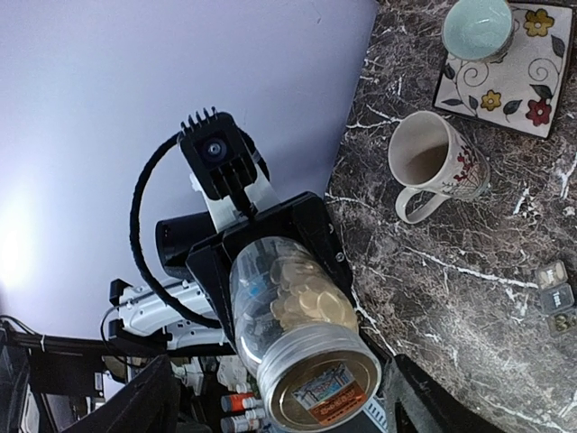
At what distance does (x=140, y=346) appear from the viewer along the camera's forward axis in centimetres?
39.7

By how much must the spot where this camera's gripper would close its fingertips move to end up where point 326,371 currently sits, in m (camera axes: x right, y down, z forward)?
(0.014, -0.006, -0.010)

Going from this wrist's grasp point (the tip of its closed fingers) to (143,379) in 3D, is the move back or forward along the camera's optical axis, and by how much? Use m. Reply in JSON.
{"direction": "back", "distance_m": 0.018}

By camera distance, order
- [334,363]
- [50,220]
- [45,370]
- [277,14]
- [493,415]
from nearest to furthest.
[334,363], [493,415], [50,220], [277,14], [45,370]

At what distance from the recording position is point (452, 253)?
1.331 ft

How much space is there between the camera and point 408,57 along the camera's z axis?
505 mm

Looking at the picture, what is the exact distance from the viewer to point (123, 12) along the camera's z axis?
436 millimetres

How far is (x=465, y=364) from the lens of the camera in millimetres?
350

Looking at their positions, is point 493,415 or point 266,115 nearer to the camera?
point 493,415

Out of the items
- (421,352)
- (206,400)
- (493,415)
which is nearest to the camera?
(493,415)

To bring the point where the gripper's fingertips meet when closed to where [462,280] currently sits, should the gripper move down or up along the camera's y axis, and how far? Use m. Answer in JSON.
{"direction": "down", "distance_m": 0.040}

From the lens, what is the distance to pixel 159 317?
1.234ft

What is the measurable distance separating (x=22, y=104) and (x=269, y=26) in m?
0.518

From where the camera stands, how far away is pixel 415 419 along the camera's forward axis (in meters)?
0.071

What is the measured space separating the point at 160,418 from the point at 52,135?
23.16 inches

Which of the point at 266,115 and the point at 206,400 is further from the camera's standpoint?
the point at 206,400

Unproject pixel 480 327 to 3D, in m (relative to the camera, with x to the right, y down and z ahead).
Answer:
(0.276, 0.151, 0.344)

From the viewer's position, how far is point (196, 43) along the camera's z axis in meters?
0.520

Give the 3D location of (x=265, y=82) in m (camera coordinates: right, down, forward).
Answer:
(-0.030, -0.280, 0.603)

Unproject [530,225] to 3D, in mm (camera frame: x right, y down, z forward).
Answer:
(319, 11, 304)

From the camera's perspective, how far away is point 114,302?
0.396 metres

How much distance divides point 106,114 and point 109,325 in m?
0.378

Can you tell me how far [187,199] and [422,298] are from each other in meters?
0.487

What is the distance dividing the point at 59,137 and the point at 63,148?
2.3 cm

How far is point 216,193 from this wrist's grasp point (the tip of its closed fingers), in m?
0.122

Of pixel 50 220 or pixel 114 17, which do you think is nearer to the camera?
pixel 114 17

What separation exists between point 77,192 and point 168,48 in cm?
33.1
